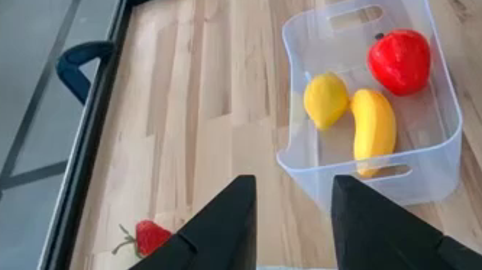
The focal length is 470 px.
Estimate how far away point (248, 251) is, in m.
0.084
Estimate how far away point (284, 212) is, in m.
0.437
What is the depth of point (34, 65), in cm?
301.5
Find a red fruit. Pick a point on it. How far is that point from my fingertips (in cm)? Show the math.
Where the fingertips would meet: pixel (303, 200), depth ≈ 11.0 cm
Red fruit: pixel (398, 61), depth ≈ 43.4 cm
Forward = object depth - fingertip depth = 43.4 - 11.0 = 32.4 cm
Right of the fingertips ≈ 11.9 cm
Down from the fingertips ≈ -7.2 cm
Distance = √(forward² + right² + down²) = √(32.4² + 11.9² + (-7.2)²) = 35.3 cm
